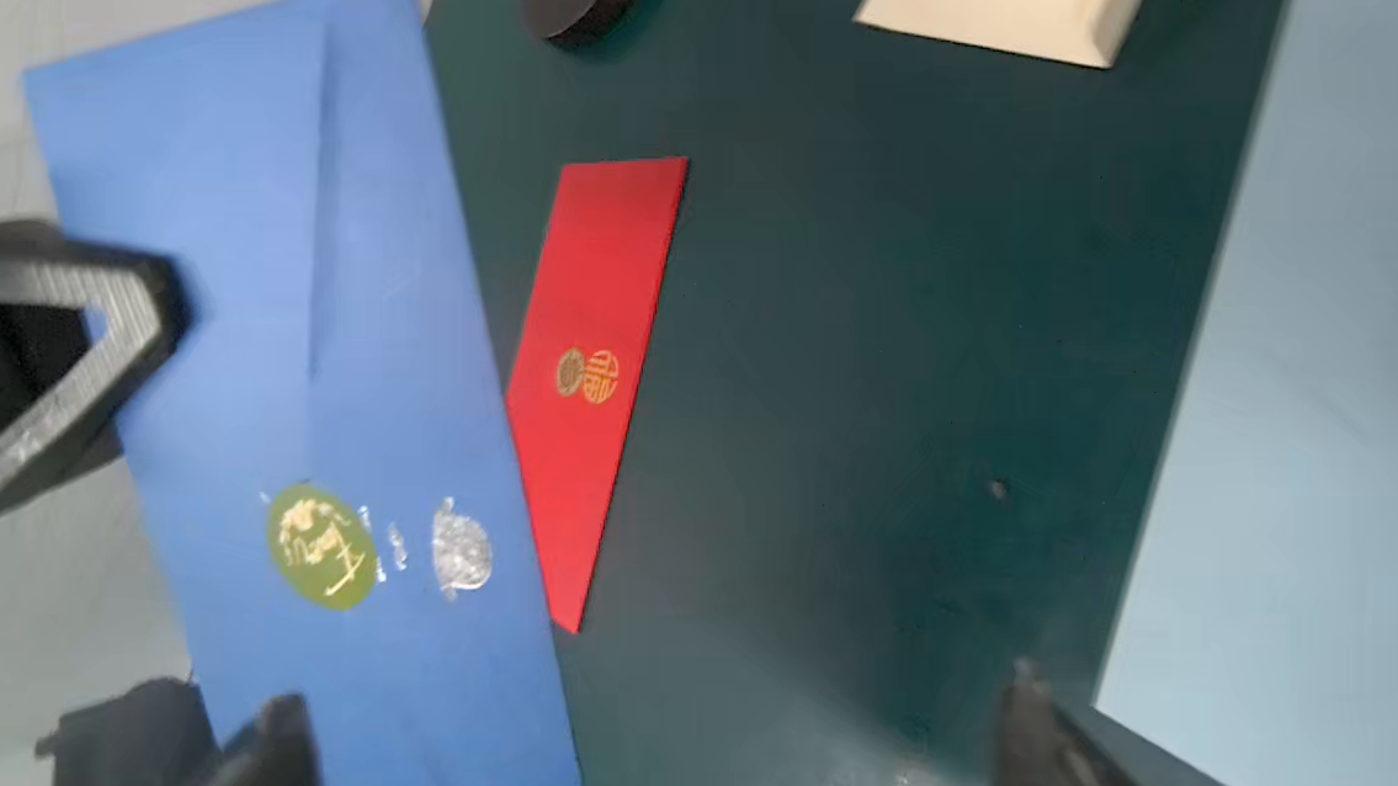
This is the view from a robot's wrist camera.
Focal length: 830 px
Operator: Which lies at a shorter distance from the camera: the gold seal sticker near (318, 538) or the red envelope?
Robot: gold seal sticker
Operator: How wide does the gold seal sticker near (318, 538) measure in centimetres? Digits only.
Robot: 3.1
